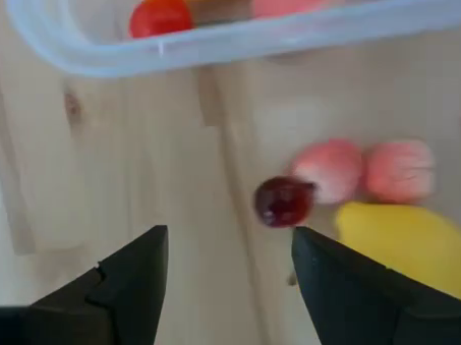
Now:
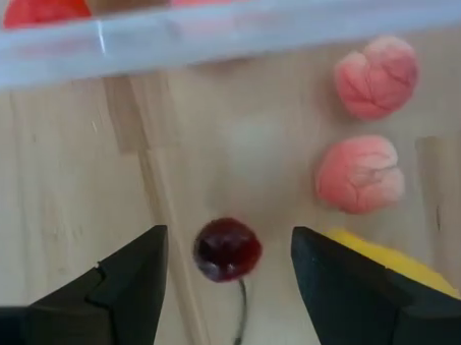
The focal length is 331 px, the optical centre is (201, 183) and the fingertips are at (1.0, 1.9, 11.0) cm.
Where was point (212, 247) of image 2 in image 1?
[268, 200]
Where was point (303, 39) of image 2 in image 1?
[357, 37]
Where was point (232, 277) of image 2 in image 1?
[286, 223]
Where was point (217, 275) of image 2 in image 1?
[272, 221]
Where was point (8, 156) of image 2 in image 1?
[119, 126]
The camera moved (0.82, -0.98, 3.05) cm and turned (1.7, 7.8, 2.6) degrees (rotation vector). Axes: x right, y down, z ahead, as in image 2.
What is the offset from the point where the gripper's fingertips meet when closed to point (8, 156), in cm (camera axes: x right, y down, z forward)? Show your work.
Same point in image 1: (119, 126)
Lens distortion: small
Corrected for the turn = (119, 126) rotated by (-1.7, -7.8, -2.6) degrees = (67, 139)
Shift in x = 67 - 8 = 59 px
Pixels from centre = 67 - 201 = -134 px
Depth = (focal length * move right - pixels from centre * move ahead) / shift = (331 * 0.82 - (-134) * 3.05) / 59 = (271.42 - (-408.7)) / 59 = 680.12 / 59 = 11.5 cm
Right of the camera = (x - centre x) * depth / focal length = (8 - 201) * 11.5 / 331 = -6.7 cm
Down from the camera = (y - centre y) * depth / focal length = (156 - 183) * 11.5 / 331 = -0.9 cm
Offset = (right, down, depth) - fingertips = (-6.7, -0.9, 11.5) - (1.0, 1.9, 11.0) = (-7.7, -2.8, 0.5) cm
Between the fingers? no
